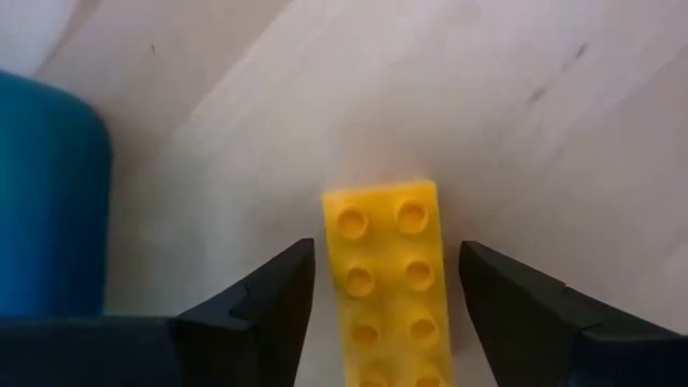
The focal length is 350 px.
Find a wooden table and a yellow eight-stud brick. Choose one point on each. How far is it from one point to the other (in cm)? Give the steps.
Wooden table: at (559, 128), depth ≈ 10.9 cm
Yellow eight-stud brick: at (389, 282), depth ≈ 9.5 cm
Offset in the image plane ≈ 7.1 cm
Depth offset = 10.9 - 9.5 = 1.4 cm
Straight-line distance = sqrt(offset in the image plane^2 + depth offset^2) = sqrt(7.1^2 + 1.4^2) = 7.2 cm
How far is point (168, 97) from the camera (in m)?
0.117
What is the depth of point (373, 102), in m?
0.112
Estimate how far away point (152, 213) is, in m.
0.123
